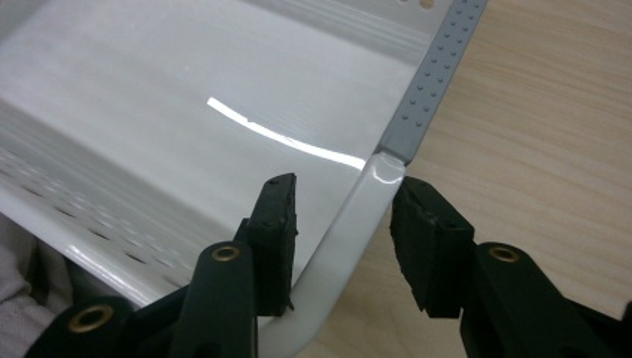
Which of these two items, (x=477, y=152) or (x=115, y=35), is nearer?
(x=477, y=152)

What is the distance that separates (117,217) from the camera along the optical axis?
175 mm

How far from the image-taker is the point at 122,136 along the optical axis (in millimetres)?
195

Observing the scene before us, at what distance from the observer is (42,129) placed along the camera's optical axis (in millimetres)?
199

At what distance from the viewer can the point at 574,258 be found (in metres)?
0.16

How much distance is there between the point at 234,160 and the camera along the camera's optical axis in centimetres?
18.6

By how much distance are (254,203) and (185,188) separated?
0.132 ft

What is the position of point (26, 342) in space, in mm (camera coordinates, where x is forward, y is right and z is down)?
(118, -106, 60)

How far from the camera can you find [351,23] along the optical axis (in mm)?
220

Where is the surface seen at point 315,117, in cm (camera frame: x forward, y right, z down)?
(19.4, 0.0, -3.8)

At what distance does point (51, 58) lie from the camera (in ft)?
0.72

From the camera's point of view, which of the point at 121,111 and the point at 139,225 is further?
the point at 121,111

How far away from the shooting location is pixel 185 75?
0.21 metres

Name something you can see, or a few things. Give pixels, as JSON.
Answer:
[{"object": "grey handle strip", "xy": [431, 82]}]

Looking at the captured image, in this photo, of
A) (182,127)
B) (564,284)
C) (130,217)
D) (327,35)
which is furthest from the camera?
(327,35)

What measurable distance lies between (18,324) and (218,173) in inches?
4.01

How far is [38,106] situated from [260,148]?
149mm

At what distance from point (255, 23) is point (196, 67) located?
0.05 metres
